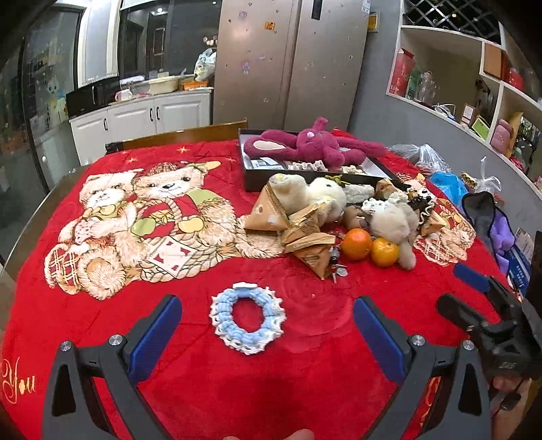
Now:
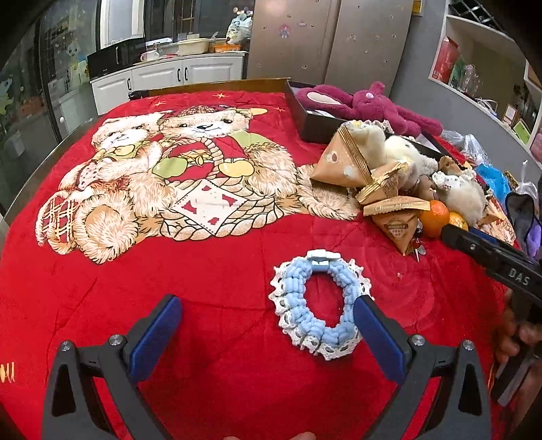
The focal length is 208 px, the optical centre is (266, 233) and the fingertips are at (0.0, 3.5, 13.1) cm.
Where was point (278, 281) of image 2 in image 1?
[215, 305]
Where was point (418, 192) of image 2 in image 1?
[344, 221]
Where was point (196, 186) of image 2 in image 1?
[162, 242]
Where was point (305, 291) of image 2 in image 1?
[232, 311]
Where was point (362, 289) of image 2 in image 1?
[274, 305]
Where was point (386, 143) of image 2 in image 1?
[308, 187]
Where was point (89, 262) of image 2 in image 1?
[93, 299]
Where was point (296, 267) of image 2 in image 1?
[225, 295]
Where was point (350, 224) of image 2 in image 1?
[274, 260]
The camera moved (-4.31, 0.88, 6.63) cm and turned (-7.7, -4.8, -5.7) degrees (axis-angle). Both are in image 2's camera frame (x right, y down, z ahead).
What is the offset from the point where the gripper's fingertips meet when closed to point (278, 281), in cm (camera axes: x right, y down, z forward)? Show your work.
In image 1: (215, 305)
Lens distortion: too large to triangulate
Estimated depth ≈ 12.0 cm
Right of the camera = (x - centre x) × depth / focal length = (278 - 266) × 12.0 / 208 = 0.7 cm
Down from the camera = (y - centre y) × depth / focal length = (281 - 233) × 12.0 / 208 = 2.8 cm
Offset = (right, down, depth) - fingertips = (0.7, 2.8, 12.0) - (0.0, 3.5, 13.1) = (0.7, -0.7, -1.1) cm
Would closing now pinch that exact spot? yes
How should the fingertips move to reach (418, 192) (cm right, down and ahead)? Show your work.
In image 1: (344, 221)
Lens distortion: too large to triangulate
Estimated depth ≈ 19.4 cm
Right of the camera ≈ 17.9 cm
Down from the camera ≈ -4.9 cm
Offset = (right, down, depth) - fingertips = (17.9, -4.9, 19.4) - (0.0, 3.5, 13.1) = (17.9, -8.4, 6.3) cm
Would closing now pinch that exact spot? no
